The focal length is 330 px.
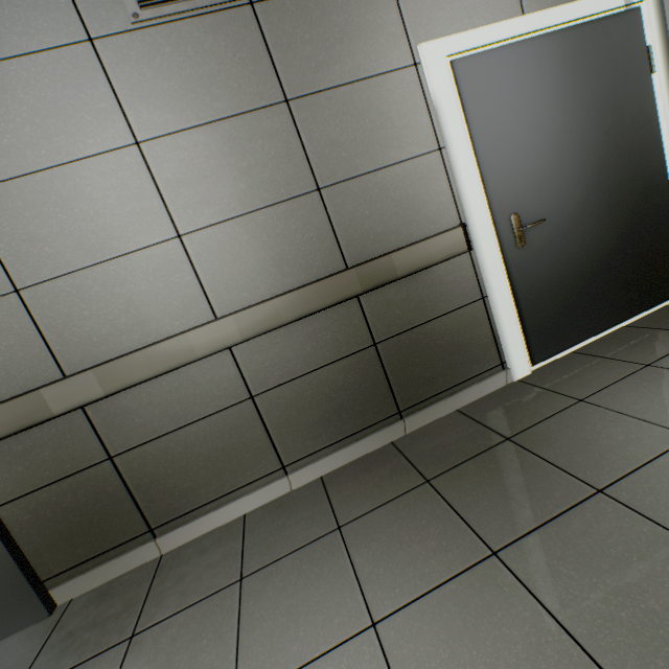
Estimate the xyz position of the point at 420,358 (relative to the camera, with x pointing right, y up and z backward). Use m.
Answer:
(0.57, -0.15, -2.19)

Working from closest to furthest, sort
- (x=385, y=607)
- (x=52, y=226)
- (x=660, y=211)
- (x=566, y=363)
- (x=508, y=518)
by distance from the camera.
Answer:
(x=385, y=607) < (x=508, y=518) < (x=52, y=226) < (x=566, y=363) < (x=660, y=211)

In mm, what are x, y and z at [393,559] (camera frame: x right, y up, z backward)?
(240, -917, -1361)

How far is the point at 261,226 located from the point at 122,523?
1850 millimetres

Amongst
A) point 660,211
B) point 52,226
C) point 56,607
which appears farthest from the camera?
point 660,211

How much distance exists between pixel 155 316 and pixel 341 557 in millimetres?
1509

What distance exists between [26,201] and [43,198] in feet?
0.24

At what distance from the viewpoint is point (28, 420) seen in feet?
5.53

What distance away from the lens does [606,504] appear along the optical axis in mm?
1258

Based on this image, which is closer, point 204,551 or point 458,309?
point 204,551

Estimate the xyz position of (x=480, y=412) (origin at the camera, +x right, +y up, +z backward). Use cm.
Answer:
(93, -50, -213)

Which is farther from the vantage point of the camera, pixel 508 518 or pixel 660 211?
pixel 660 211

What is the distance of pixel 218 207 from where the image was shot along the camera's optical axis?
5.98 feet

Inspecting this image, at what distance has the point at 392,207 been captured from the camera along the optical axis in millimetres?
2039

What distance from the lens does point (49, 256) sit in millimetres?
1673

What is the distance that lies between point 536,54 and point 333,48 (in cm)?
133

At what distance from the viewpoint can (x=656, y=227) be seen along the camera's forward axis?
8.18 ft

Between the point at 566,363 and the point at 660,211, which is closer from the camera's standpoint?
the point at 566,363

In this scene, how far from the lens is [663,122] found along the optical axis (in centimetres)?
241

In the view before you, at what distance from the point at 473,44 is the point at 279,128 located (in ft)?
4.26

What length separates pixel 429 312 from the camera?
2.17 m

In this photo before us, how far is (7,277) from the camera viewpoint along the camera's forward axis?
64.7 inches

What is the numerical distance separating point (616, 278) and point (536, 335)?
2.54ft
